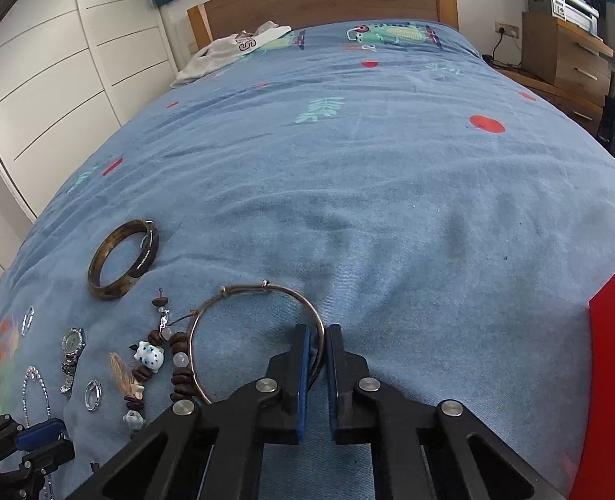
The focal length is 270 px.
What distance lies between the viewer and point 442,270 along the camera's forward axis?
12.1 cm

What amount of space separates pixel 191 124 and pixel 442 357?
44.0 cm

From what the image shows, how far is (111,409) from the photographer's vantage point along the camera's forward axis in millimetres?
100

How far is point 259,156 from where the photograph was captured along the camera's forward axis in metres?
0.23

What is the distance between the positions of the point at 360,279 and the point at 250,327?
0.06 m

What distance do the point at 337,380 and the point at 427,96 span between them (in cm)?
37.5

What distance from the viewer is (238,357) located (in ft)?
0.36

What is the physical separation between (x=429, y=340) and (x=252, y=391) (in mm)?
74

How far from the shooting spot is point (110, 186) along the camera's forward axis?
28.4 cm

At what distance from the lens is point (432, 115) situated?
25.3 cm

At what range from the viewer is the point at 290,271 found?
0.14 meters

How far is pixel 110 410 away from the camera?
9.9cm

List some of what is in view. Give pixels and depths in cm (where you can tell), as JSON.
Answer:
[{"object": "beaded bracelet", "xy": [179, 367]}, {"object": "bed", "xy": [398, 194], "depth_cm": 16.4}, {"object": "thin wire bangle", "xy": [242, 298]}]

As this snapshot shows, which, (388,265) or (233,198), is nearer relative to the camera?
(388,265)

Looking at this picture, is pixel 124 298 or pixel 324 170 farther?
pixel 324 170

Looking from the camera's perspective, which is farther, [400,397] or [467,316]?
[467,316]

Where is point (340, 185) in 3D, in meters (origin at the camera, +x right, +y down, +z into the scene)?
(0.022, -0.044, 0.178)

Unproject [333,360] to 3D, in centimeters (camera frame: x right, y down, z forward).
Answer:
(0.9, 4.0, 9.0)
